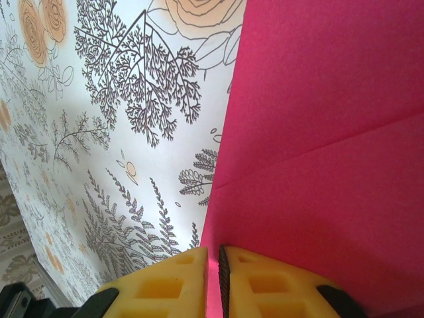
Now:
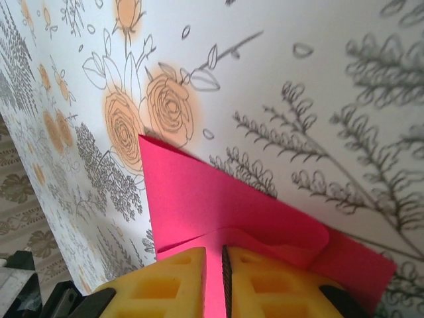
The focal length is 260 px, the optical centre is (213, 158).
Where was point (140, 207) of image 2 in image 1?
[195, 108]
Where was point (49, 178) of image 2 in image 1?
[17, 116]
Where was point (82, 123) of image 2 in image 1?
out of view
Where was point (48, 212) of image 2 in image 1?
[11, 169]
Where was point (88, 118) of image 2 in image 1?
out of view
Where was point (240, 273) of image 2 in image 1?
on the gripper
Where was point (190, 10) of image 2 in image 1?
out of view
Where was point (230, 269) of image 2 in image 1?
on the gripper
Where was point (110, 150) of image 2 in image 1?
[151, 6]
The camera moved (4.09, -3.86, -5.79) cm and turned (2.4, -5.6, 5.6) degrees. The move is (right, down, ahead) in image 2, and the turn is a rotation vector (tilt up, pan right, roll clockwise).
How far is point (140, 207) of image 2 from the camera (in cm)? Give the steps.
In image 1: (195, 108)
Lens distortion: small
Corrected for the turn = (195, 108) rotated by (-2.4, 5.6, -5.6) degrees = (216, 120)
Shift in y = 120 - 207 = -87 px
Pixels from centre = 120 - 158 = -38 px
Depth = (focal length × move down - pixels from centre × move ahead) / shift = (260 × (-3.86) - (-38) × (-5.79)) / (-87) = (-1003.6 - 220.02) / (-87) = -1223.62 / (-87) = 14.1 cm
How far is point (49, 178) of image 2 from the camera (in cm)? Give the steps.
In image 1: (17, 116)
Lens distortion: small
Corrected for the turn = (17, 116) rotated by (-2.4, 5.6, -5.6) degrees = (53, 146)
Shift in y = 146 - 178 = -32 px
Pixels from centre = 146 - 158 = -12 px
Depth = (focal length × move down - pixels from centre × move ahead) / shift = (260 × (-3.86) - (-12) × (-5.79)) / (-32) = (-1003.6 - 69.48) / (-32) = -1073.08 / (-32) = 33.5 cm
